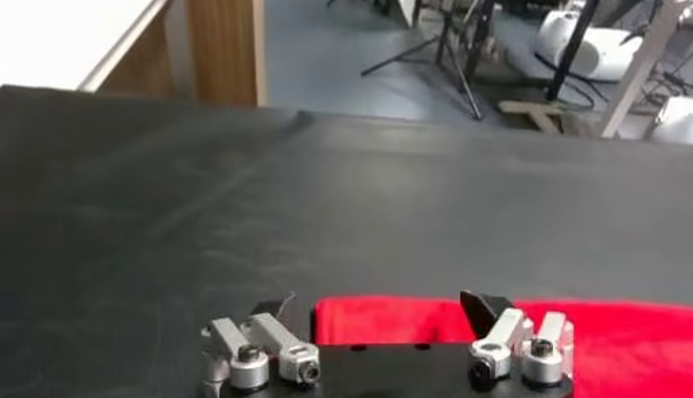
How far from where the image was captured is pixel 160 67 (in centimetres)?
88.1

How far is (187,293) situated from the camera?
0.23 meters

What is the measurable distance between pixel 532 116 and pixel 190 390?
82.52 inches

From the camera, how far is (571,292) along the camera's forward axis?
25.7cm

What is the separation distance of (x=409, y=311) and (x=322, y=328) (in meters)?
0.05

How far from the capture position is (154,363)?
19.9cm

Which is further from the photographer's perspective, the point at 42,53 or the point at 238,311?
the point at 42,53

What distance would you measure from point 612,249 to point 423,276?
0.460 ft

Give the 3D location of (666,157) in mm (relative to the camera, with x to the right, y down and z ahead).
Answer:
(289, -37, 384)

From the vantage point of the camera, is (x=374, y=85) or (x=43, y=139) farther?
(x=374, y=85)

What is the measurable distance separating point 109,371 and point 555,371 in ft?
0.59

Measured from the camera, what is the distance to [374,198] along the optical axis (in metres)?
0.30

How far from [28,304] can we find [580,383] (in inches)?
10.54

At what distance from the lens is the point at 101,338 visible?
204 mm

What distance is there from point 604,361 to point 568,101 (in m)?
2.33

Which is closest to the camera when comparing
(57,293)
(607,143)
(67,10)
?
(57,293)

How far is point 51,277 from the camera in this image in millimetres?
226

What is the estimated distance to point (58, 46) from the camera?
1.417ft

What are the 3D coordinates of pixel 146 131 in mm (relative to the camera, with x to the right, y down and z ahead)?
(-144, -49, 324)

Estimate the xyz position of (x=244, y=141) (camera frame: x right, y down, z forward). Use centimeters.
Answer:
(-7.5, -4.2, 32.9)

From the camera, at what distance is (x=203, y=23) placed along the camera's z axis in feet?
2.81

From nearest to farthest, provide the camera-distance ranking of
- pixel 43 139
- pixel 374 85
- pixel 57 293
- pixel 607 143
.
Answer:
pixel 57 293 → pixel 43 139 → pixel 607 143 → pixel 374 85

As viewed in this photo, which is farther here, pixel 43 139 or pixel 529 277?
pixel 43 139
